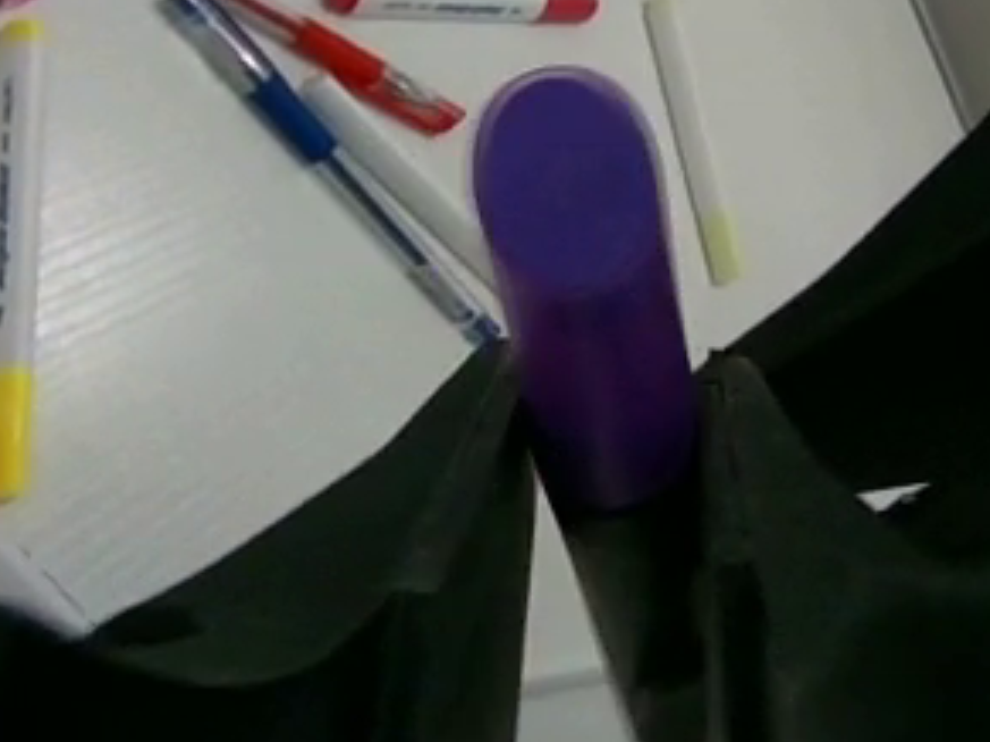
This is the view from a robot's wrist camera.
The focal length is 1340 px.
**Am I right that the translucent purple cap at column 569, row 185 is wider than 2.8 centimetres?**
No

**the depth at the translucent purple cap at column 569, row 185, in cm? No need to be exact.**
Approx. 11 centimetres

